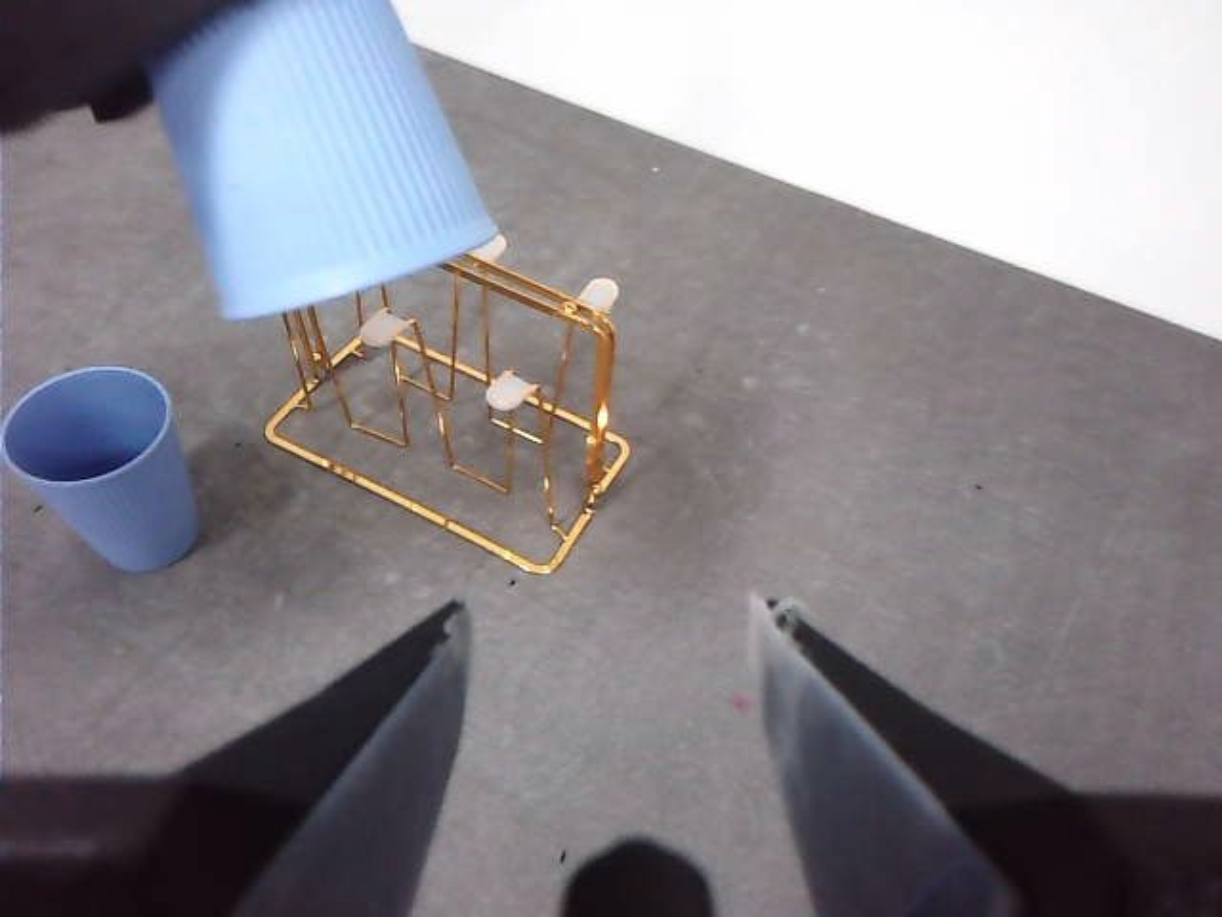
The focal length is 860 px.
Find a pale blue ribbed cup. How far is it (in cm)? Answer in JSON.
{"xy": [325, 172], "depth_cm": 20.4}
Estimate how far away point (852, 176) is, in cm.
81.0
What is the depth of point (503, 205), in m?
0.761
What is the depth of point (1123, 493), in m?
0.637
